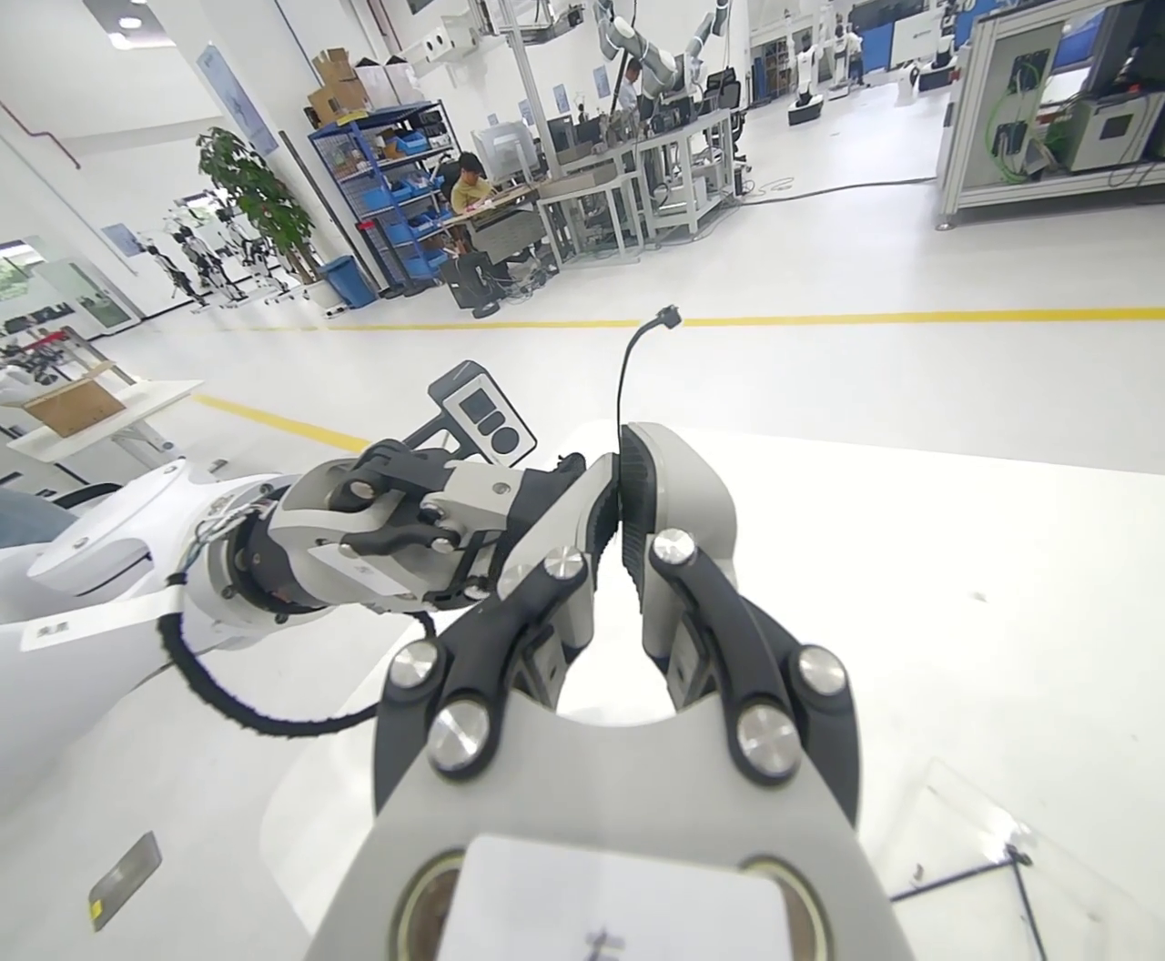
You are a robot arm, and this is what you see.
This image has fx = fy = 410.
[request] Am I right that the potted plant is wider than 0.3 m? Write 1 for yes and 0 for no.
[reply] 1
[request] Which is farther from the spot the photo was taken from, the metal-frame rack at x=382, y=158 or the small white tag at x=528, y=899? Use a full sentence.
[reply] Comparing the metal-frame rack at x=382, y=158 with the small white tag at x=528, y=899, the object at greater depth is the metal-frame rack.
